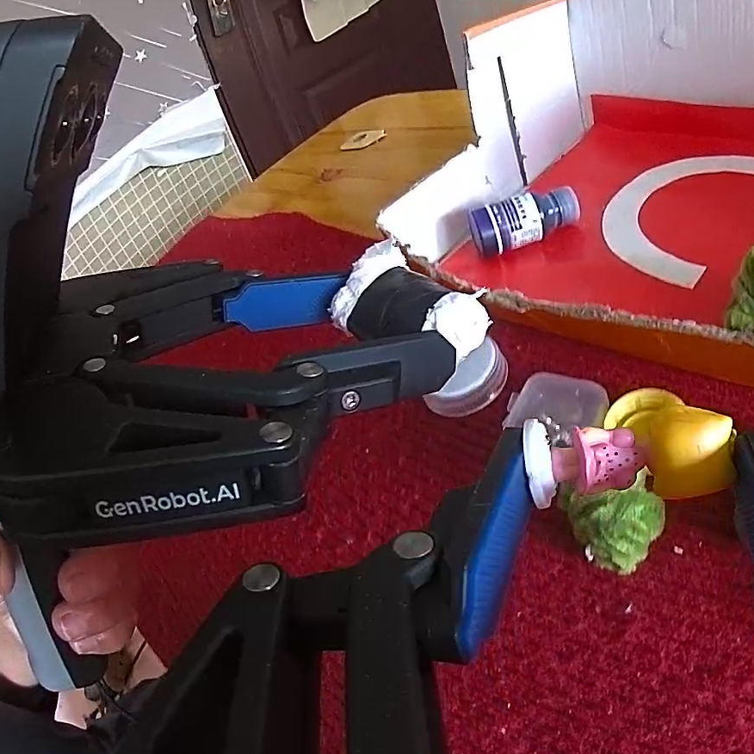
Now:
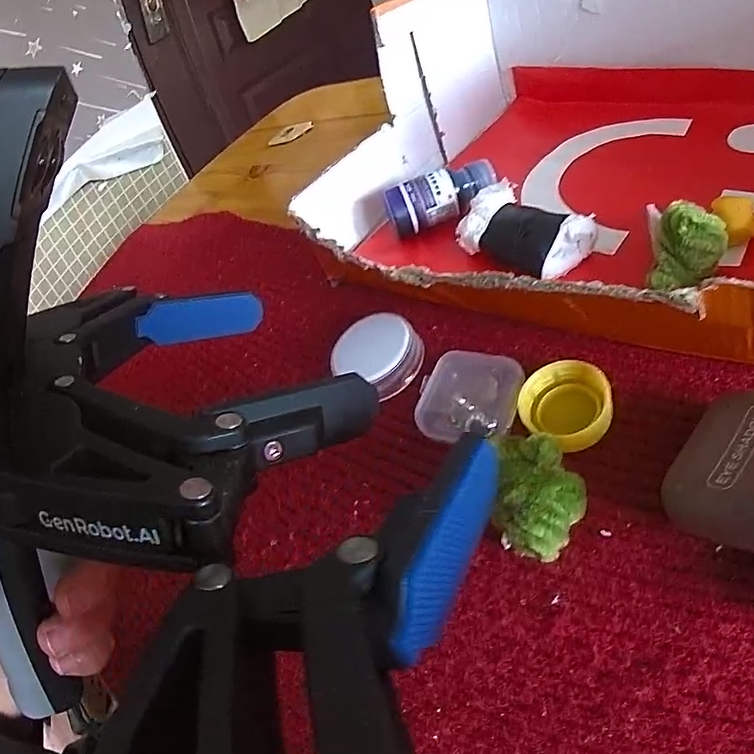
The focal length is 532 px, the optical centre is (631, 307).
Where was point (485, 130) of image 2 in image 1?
[563, 154]
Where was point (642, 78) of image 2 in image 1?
[718, 115]
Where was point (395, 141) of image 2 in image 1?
[480, 162]
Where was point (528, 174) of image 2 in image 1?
[609, 203]
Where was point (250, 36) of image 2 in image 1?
[316, 36]
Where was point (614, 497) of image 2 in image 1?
[688, 517]
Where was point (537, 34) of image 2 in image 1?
[618, 65]
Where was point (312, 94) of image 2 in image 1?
[382, 101]
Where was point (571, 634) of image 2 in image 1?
[641, 641]
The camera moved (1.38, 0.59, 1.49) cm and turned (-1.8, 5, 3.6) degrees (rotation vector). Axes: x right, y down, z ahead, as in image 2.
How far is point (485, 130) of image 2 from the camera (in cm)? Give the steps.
Match in image 1: (563, 154)
Lens distortion: too large to triangulate
Estimated depth: about 35.3 cm
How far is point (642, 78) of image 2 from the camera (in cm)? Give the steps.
Match in image 1: (718, 115)
Lens distortion: too large to triangulate
Estimated depth: about 33.1 cm
